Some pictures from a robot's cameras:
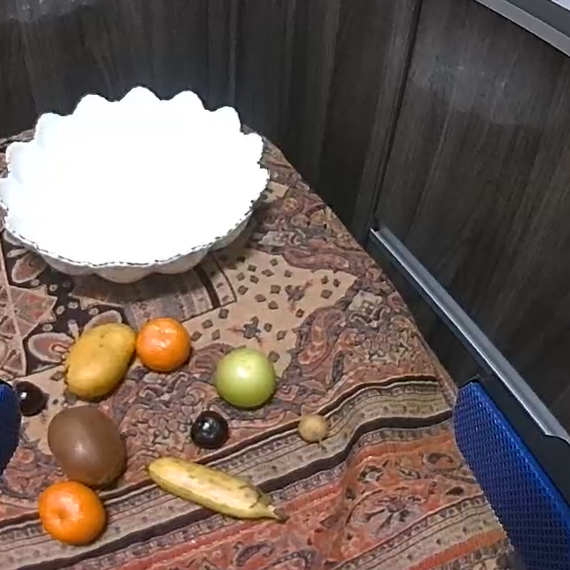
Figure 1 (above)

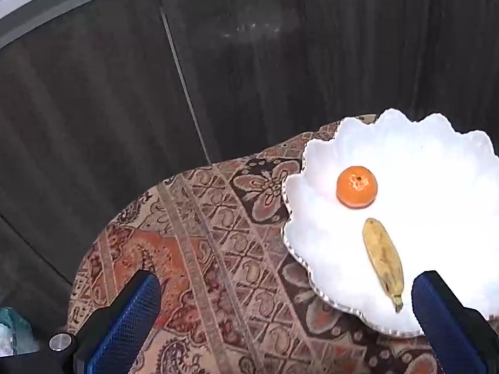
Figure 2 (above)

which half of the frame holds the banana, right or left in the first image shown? left
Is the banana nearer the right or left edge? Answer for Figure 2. right
